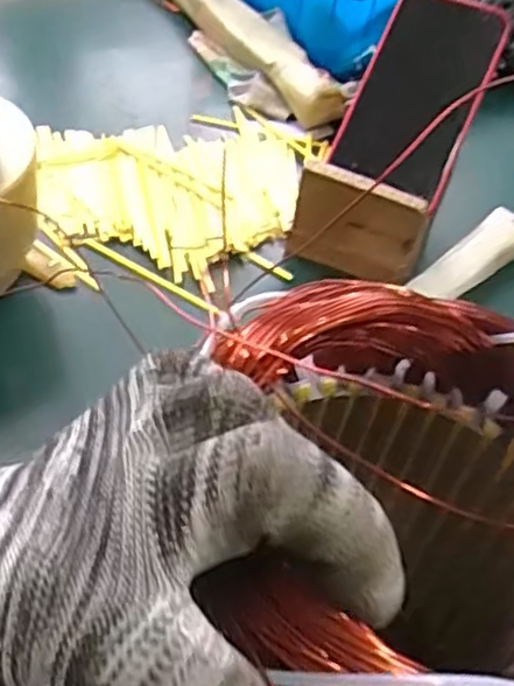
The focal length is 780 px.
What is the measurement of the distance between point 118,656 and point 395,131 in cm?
61.0

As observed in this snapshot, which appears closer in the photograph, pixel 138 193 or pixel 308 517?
pixel 308 517

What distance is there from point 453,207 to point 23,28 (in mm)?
454

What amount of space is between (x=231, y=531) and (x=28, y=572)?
4.0 centimetres

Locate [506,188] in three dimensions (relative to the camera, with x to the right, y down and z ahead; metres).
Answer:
(0.193, -0.120, 0.614)

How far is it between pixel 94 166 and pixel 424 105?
296mm

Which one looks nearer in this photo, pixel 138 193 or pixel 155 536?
pixel 155 536

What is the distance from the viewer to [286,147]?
23.88 inches

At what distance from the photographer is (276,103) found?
24.78 inches

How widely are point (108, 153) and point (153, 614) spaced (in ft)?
1.515

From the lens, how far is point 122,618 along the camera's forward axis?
0.144 meters

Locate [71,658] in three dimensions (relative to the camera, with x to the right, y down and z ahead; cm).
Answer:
(-3.4, 5.7, 14.2)

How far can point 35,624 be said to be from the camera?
144mm

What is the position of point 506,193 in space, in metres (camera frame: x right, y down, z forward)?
(0.191, -0.116, 0.610)

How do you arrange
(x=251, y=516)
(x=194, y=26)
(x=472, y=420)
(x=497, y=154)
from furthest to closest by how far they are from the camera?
(x=194, y=26) > (x=497, y=154) > (x=472, y=420) > (x=251, y=516)

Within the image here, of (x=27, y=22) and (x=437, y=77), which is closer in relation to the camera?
(x=437, y=77)

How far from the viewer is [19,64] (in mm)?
734

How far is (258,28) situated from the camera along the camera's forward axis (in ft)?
2.219

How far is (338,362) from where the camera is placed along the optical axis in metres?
0.256

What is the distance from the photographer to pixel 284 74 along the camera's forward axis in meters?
0.633

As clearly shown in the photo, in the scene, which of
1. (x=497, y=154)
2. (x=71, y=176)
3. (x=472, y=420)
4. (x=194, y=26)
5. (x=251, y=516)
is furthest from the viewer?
(x=194, y=26)

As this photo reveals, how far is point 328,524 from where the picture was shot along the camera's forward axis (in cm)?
15.0
